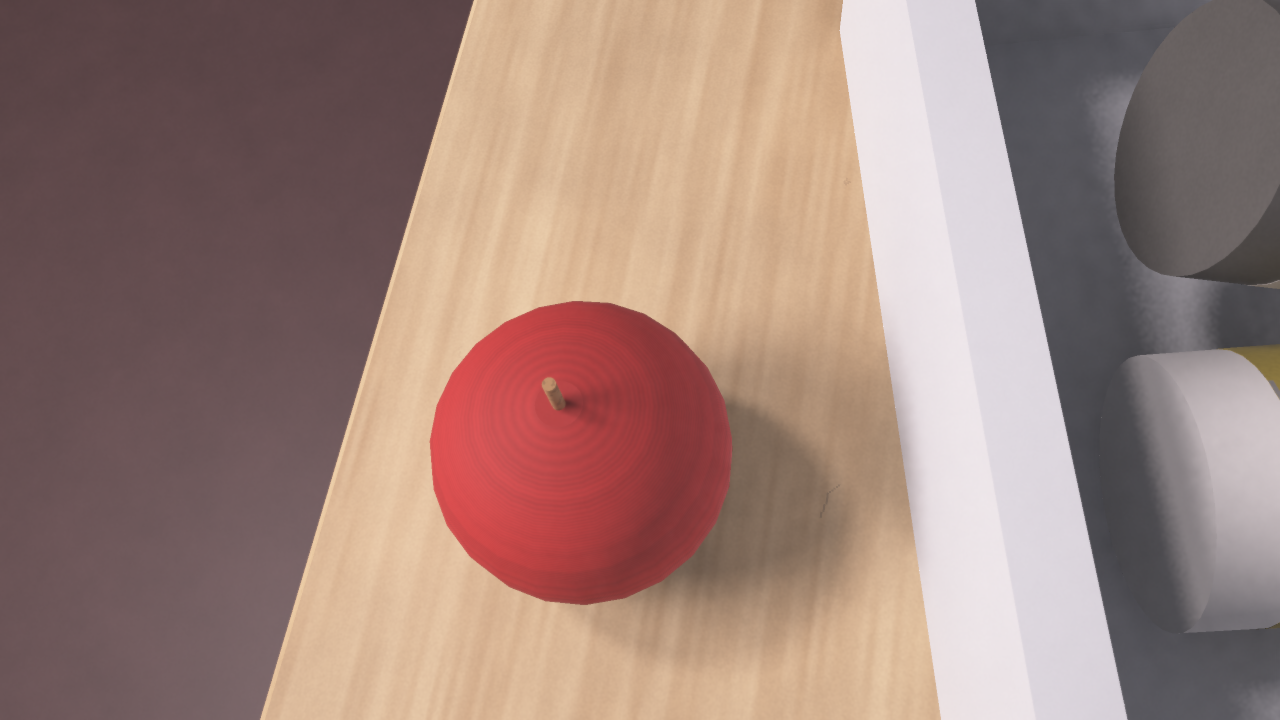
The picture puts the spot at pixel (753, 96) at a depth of 27.9 cm.
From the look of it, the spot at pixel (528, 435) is 18.9 cm from the camera.
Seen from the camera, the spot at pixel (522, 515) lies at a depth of 18.9 cm.
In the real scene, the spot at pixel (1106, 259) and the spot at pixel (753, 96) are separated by 9.8 cm, point to point.
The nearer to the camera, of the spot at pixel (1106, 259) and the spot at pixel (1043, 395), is the spot at pixel (1043, 395).
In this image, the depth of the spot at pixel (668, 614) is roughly 23.0 cm.
